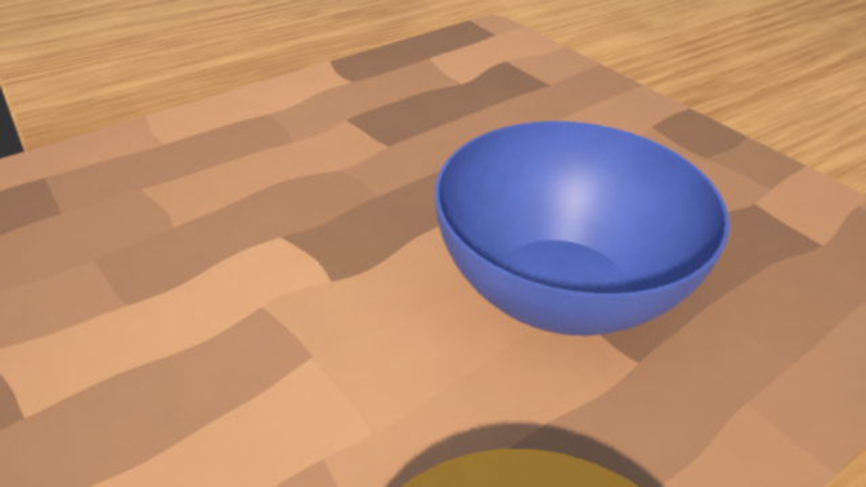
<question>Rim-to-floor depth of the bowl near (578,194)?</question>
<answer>approx. 4.4 centimetres</answer>
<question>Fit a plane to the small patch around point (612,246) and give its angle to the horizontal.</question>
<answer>approx. 43°</answer>
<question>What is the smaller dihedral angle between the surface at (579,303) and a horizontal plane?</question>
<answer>approx. 85°</answer>
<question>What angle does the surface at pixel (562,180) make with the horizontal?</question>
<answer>approx. 59°</answer>
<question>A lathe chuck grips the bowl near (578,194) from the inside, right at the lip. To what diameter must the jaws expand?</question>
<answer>approx. 10.2 centimetres</answer>
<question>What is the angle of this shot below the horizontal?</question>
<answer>approx. 40°</answer>
